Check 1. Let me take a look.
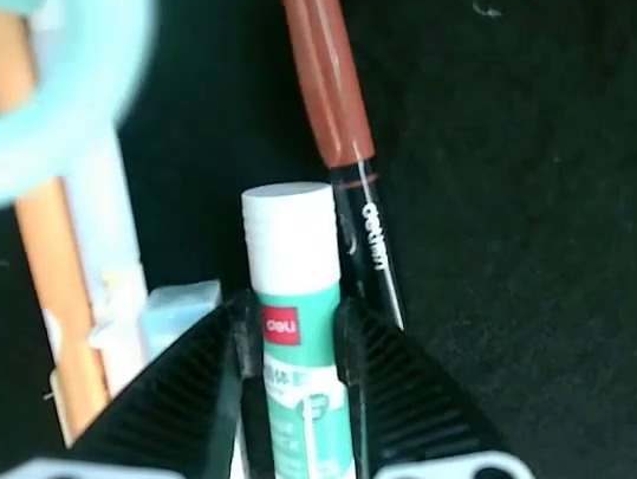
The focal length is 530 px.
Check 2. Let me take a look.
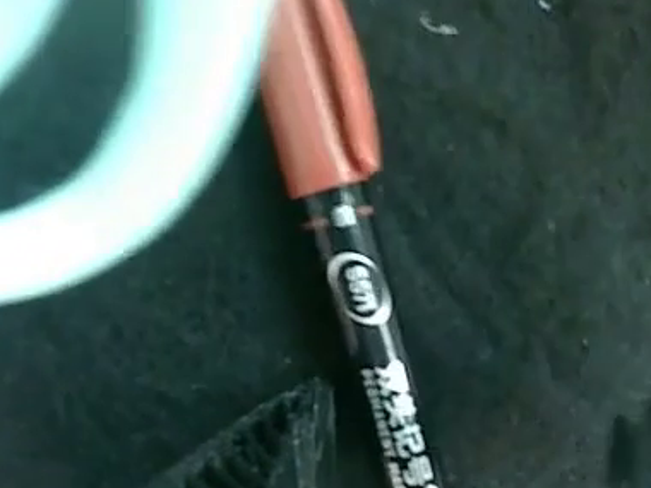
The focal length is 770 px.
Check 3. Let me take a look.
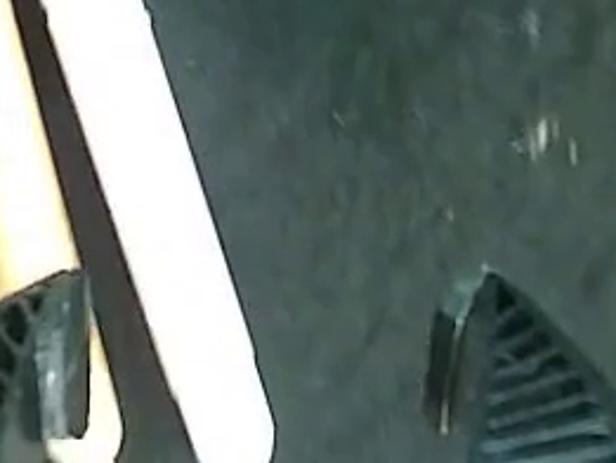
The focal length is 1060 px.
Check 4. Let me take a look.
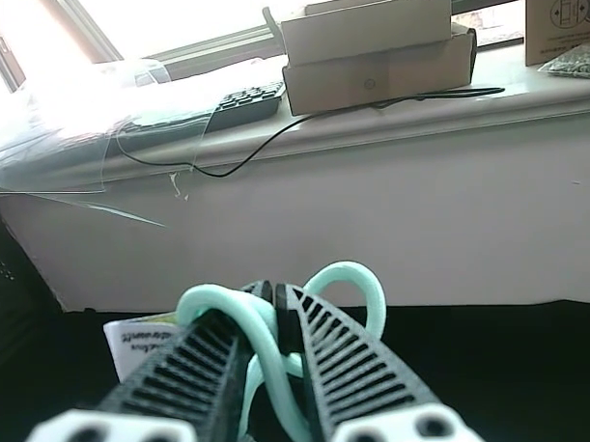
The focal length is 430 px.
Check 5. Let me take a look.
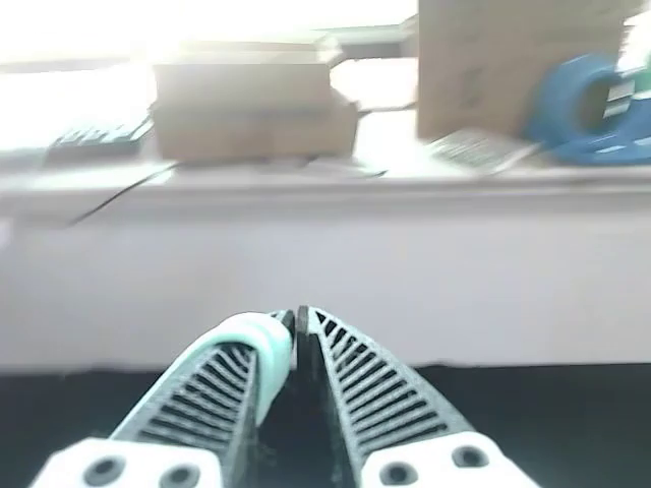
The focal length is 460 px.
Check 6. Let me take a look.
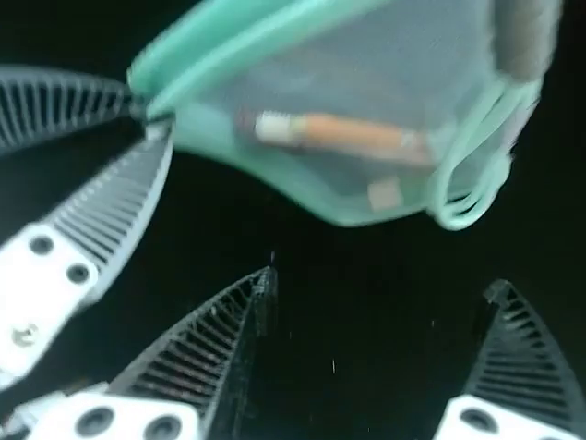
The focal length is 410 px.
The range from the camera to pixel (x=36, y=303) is 11.3 centimeters.
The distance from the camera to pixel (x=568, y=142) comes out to 31.2 centimeters.
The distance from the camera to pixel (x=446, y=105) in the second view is 13.7 centimeters.
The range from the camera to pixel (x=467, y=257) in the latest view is 31.0 centimeters.
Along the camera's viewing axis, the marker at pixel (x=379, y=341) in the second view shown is 12.9 centimeters out.
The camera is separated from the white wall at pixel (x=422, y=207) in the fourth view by 41.4 centimeters.
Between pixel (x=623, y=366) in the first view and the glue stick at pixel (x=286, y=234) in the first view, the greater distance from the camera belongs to pixel (x=623, y=366) in the first view.
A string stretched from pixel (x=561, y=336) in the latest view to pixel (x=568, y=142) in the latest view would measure 14.4 centimeters.
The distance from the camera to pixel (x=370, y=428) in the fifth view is 8.8 centimeters.
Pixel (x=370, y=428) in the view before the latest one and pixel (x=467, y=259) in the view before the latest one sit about 34.3 centimeters from each other.
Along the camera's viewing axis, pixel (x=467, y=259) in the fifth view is 41.2 centimeters out.
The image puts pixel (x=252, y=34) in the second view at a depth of 13.0 centimeters.
